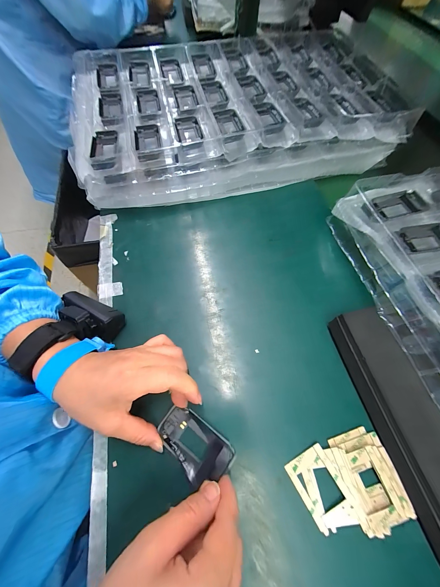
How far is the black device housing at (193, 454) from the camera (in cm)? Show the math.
Endpoints: (171, 407), (220, 478)
Physical size ≈ 8.3 cm
Size in the image = √((220 - 171)² + (478 - 407)²) = 86 px
Focal length ≈ 230 px
Depth = focal length × physical size / size in the image = 230 × 8.3 / 86 = 22.2 cm
